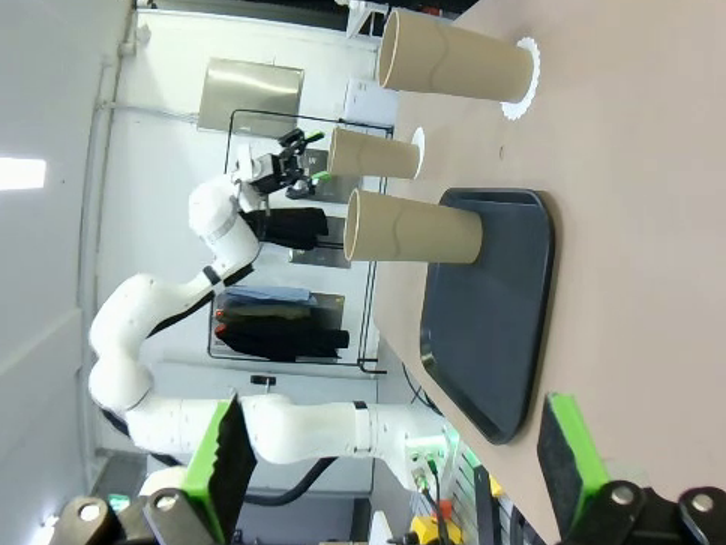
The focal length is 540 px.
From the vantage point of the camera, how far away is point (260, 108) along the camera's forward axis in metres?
4.094

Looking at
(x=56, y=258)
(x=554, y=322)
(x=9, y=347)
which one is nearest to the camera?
(x=554, y=322)

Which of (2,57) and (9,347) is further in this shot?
(9,347)

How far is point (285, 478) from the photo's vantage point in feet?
14.612

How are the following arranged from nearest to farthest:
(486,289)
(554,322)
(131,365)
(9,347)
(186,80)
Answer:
(554,322)
(486,289)
(131,365)
(9,347)
(186,80)

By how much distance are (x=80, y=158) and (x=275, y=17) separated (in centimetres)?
189.8

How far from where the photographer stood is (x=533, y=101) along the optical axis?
54.1cm

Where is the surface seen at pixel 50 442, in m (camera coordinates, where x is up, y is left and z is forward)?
(-1.165, 2.147, 3.191)

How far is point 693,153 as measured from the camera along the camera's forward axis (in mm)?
307

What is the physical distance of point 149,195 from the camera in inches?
157.72

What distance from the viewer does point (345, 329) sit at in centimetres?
443.9

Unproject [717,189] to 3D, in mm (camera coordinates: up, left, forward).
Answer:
(50, -219, 285)

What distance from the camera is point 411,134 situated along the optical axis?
1034mm

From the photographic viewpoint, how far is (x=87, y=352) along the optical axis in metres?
3.914

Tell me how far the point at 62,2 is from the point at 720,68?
3.375 metres

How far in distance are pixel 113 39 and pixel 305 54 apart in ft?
5.056

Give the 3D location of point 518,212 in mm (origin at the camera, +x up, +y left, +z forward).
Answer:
(63, -163, 554)

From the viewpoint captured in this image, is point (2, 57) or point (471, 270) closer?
point (471, 270)

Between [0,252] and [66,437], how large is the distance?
1.743 metres

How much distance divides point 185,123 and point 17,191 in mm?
1701

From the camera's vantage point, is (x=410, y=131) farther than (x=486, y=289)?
Yes

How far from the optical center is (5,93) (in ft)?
7.249

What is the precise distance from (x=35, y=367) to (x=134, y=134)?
6.432 feet
